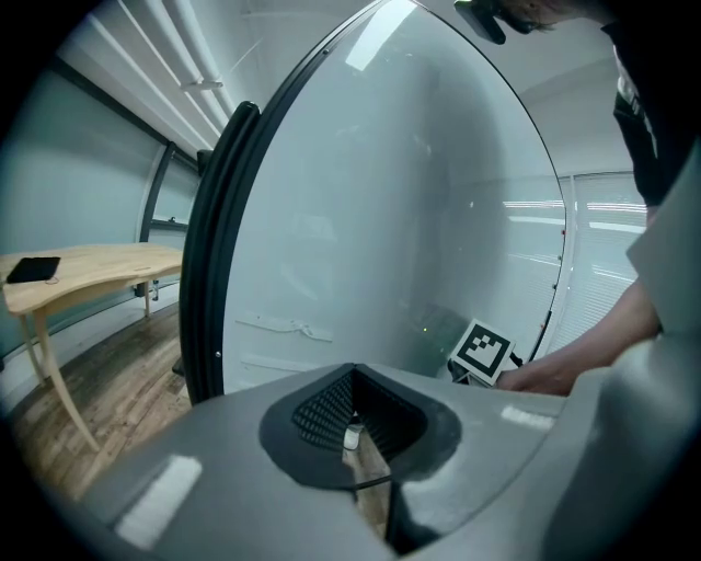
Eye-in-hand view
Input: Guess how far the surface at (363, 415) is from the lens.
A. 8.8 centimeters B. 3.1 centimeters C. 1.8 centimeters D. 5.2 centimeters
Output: A
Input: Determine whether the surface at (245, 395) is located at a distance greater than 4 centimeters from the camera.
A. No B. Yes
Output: B
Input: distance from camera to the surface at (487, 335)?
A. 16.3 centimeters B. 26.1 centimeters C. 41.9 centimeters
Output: A
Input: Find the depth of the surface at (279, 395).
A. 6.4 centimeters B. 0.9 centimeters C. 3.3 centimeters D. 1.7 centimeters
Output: A
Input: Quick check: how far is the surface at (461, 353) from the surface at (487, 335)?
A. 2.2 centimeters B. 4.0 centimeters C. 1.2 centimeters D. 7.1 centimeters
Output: B
